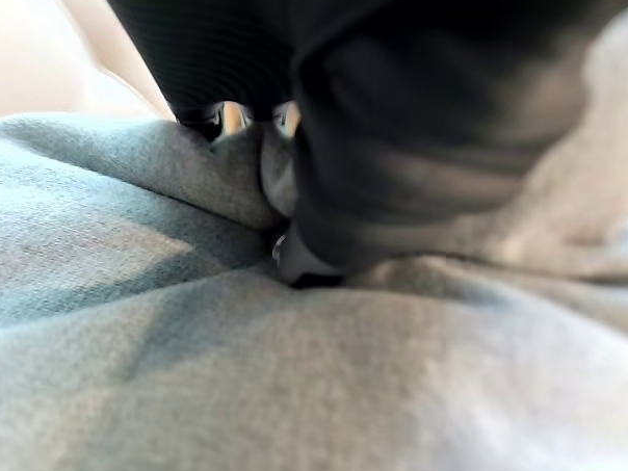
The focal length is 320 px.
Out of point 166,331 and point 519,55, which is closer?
point 519,55

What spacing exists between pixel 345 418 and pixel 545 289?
0.068m

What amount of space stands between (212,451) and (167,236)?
0.056m

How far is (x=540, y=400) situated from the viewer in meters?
0.079

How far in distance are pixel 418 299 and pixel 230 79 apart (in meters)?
0.075

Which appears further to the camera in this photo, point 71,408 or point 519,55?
point 71,408

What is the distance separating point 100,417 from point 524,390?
10.5cm

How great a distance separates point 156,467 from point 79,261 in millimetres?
57

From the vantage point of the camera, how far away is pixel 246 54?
0.073 m

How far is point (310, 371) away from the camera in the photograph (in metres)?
0.079

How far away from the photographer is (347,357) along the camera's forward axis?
3.18 inches

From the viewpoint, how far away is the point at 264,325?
8.8 centimetres

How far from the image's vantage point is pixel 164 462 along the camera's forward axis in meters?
0.068

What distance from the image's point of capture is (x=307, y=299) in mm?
92

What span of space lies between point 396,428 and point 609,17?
0.080 metres

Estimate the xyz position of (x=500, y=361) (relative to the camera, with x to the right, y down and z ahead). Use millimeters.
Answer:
(48, 33, 82)

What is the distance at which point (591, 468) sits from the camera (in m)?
0.072

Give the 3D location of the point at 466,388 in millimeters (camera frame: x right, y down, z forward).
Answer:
(37, 37, 77)

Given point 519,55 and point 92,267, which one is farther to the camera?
point 92,267

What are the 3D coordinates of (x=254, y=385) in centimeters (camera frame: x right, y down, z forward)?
(-1.5, 3.7, 7.8)

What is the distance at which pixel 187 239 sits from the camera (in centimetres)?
9.3
